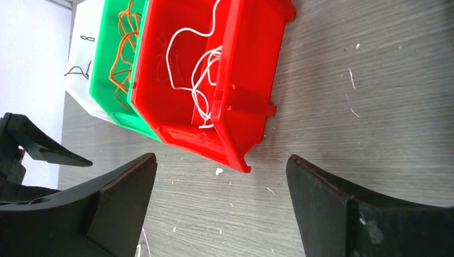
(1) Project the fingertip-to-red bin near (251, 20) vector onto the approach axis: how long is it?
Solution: About 0.087 meters.
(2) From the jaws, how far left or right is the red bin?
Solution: Right: 0.023 meters.
